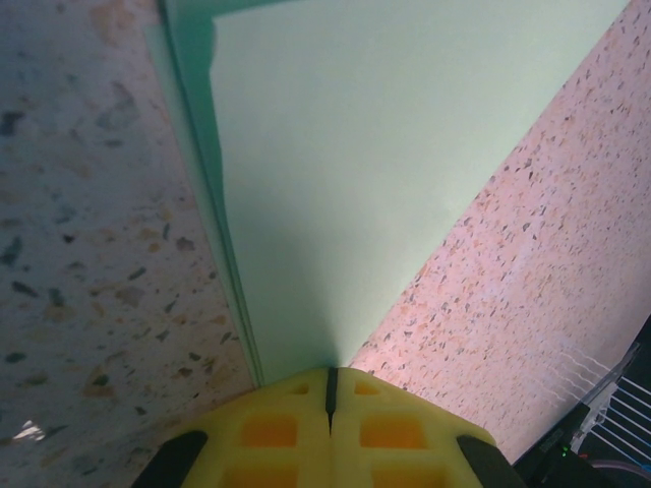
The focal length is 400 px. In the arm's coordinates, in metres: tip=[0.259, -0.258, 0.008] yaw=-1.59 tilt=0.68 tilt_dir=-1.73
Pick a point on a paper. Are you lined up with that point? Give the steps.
Paper: pixel (336, 164)
Going straight down, the gripper lands at: (325, 383)
Error right in the image ≈ 0.003 m
Error up in the image ≈ 0.054 m
Image right, in the arm's axes = (cos(yaw), sin(yaw)) = (cos(-1.59), sin(-1.59)) = (-0.019, -1.000)
Image up, in the arm's axes = (-sin(yaw), cos(yaw)) = (1.000, -0.019)
Move = error right × image right + error up × image up = 0.003 × (-0.019, -1.000) + 0.054 × (1.000, -0.019) = (0.054, -0.004) m
Goal = tip + move = (0.259, -0.258) + (0.054, -0.004) = (0.313, -0.262) m
Distance to move = √(0.054² + (-0.004)²) = 0.054 m
Lined up (within 0.02 m)? 0.054 ≥ 0.02, so no
